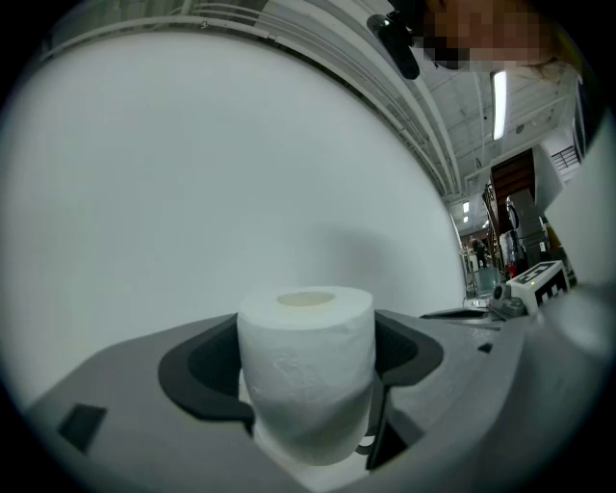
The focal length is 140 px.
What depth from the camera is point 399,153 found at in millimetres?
890

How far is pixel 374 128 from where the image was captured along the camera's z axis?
2.324 feet

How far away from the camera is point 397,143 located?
3.268 feet

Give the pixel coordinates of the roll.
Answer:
[306, 348]

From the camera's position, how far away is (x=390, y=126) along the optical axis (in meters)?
1.073

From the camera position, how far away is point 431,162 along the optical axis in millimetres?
1400

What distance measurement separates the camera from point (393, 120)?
906mm

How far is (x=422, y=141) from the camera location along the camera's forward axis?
1.192 metres
